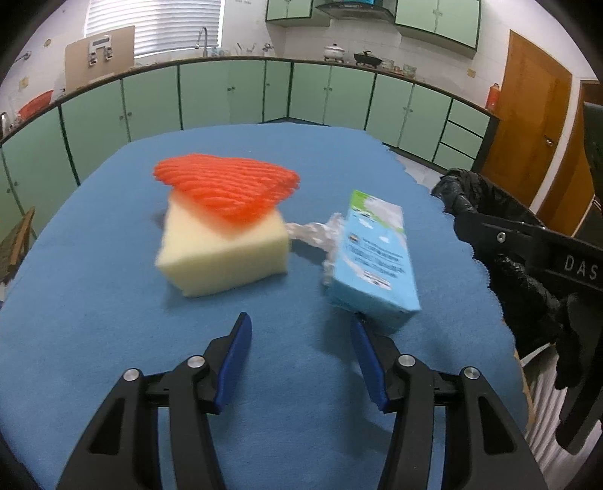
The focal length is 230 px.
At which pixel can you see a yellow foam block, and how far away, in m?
(222, 256), 0.128 m

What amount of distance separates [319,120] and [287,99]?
18.20 inches

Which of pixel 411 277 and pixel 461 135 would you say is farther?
pixel 461 135

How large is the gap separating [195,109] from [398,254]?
186.6 cm

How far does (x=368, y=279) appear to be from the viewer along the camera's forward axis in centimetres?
11.0

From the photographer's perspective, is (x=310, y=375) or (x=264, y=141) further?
(x=264, y=141)

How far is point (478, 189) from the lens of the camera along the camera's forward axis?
33.6cm

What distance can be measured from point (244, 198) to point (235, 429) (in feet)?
0.425

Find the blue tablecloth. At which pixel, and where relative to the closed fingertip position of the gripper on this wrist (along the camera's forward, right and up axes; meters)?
[113,302], offset (-0.006, -0.137, 0.001)

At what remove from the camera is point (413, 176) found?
1580mm

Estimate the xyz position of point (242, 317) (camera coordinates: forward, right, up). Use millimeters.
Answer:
(110, -29, -31)

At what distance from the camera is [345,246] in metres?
0.125

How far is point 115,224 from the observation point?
0.183 meters

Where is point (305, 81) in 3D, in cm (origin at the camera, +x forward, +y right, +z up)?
(192.0, 3.8, 183.9)

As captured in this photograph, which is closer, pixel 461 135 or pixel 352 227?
pixel 352 227

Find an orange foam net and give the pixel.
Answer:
(230, 189)

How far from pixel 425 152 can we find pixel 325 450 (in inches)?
89.42

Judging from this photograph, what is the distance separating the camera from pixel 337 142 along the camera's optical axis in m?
0.373

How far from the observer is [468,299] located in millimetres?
156

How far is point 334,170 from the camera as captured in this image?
0.934ft

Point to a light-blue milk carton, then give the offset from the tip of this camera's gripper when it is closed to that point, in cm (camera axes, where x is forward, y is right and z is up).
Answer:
(377,260), offset (-0.7, 4.2, 3.2)
